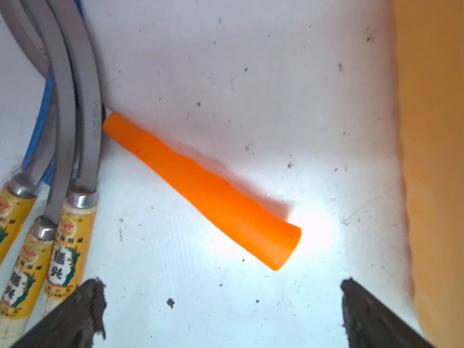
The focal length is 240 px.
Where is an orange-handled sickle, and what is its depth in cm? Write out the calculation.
Pixel: (265, 235)
Opposite edges: (107, 133), (292, 252)
Apparent span = √((292 − 107)² + (252 − 133)²) = 220 px
Physical span ≈ 14.1 cm
Depth = focal length × physical span ÷ apparent span = 240 × 14.1 ÷ 220 = 15.4 cm
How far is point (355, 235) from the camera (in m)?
0.170
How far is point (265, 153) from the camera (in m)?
0.164
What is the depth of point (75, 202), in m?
0.166
